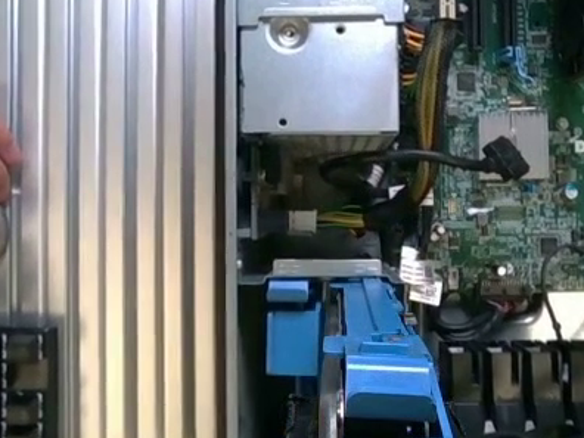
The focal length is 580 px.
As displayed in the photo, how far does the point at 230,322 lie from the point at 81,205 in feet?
0.75

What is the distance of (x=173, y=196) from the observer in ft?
1.34

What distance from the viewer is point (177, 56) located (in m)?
0.41

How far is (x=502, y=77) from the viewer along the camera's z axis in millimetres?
367

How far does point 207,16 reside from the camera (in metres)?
0.40

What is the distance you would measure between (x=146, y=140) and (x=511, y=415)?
28.8 cm

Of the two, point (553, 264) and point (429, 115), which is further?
point (553, 264)

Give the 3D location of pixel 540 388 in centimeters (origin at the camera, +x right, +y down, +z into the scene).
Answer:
(12.8, 8.8, 29.4)

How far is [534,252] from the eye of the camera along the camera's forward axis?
1.204 ft

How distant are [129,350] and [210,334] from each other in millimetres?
58

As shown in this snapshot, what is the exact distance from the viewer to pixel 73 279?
0.41 metres

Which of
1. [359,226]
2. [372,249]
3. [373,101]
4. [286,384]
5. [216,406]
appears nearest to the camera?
[373,101]

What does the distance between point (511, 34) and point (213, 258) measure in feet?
0.81

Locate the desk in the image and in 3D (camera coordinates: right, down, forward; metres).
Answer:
[105, 134], at (-0.130, -0.059, 0.411)

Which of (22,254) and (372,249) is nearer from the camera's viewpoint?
(372,249)

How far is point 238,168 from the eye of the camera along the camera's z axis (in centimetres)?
23.5

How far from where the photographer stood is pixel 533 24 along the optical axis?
36.4 cm

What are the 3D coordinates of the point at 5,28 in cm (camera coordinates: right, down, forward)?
(-20.3, -13.5, 41.5)
